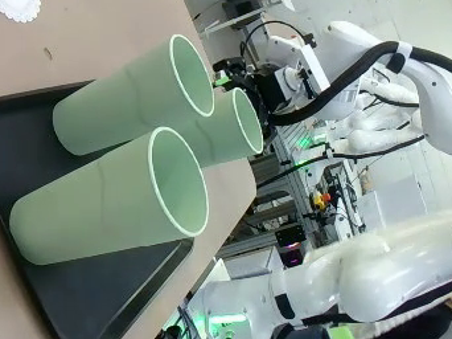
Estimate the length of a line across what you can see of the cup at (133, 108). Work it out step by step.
Physical span ~ 16.5 cm
Opposite edges: (65, 148), (205, 67)
Span in pixels = sqrt((205 - 65)**2 + (148 - 67)**2) = 162 px
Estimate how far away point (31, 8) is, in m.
0.477
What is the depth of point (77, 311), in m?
0.423
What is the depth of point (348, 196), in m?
2.351
